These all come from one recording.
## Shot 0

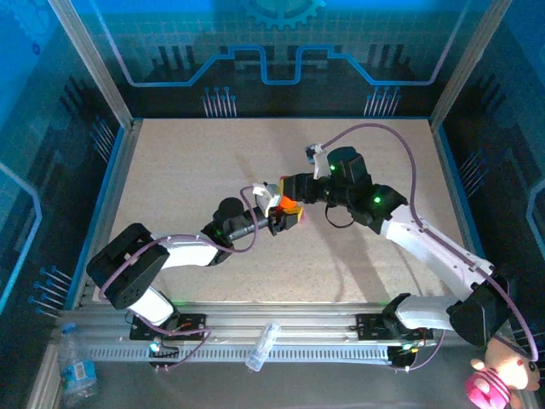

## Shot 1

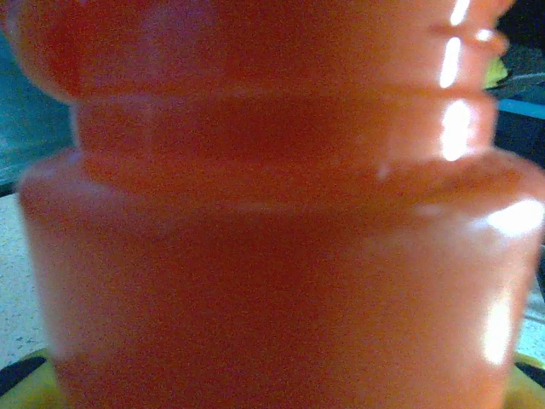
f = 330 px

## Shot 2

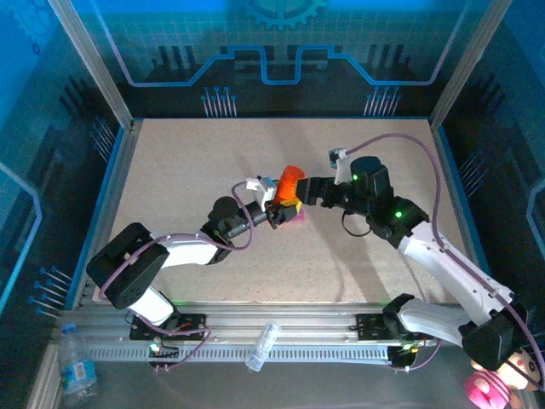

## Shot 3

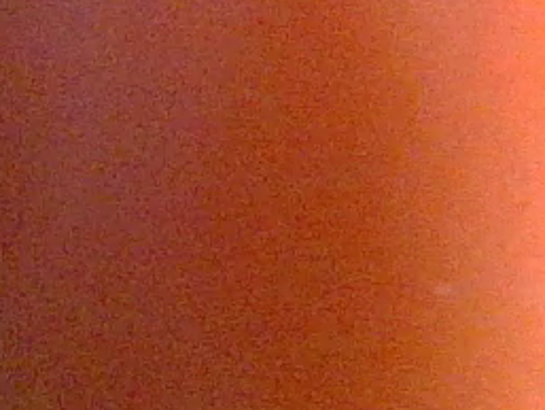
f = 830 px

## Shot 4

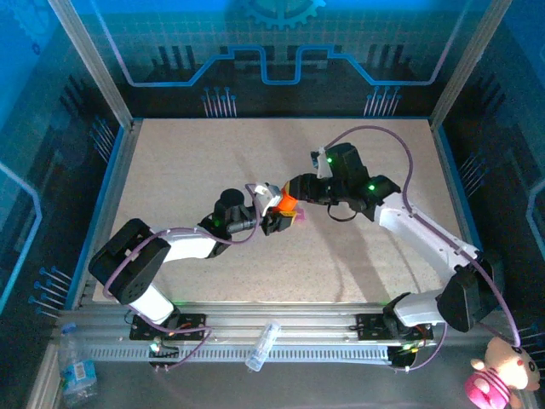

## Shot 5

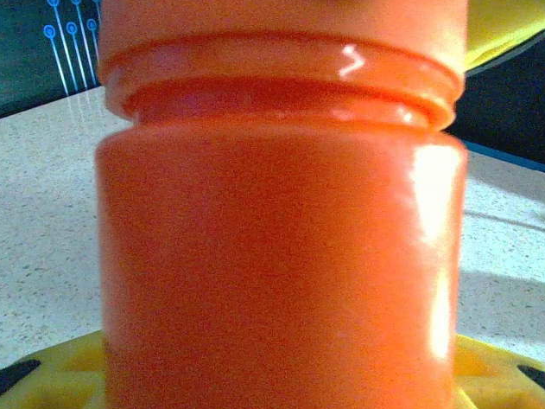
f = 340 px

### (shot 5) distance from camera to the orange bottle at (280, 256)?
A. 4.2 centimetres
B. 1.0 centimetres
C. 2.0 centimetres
A. 4.2 centimetres

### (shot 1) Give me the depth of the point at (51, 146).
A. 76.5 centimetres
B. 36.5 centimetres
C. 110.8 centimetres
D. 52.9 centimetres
D. 52.9 centimetres

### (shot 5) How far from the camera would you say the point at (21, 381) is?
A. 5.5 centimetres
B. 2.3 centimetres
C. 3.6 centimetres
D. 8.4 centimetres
A. 5.5 centimetres

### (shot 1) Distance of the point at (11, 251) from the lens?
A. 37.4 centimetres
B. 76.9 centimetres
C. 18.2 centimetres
A. 37.4 centimetres

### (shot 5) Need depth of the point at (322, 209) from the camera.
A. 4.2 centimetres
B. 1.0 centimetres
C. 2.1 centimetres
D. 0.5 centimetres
A. 4.2 centimetres

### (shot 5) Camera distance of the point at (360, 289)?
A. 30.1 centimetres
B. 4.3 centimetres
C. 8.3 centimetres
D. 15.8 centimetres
B. 4.3 centimetres

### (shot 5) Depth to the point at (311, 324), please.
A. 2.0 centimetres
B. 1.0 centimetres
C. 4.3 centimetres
C. 4.3 centimetres

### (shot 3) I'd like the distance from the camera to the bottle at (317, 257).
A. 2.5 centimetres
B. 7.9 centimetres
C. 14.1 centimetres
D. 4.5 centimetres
D. 4.5 centimetres

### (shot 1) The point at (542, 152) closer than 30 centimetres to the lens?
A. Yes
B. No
B. No

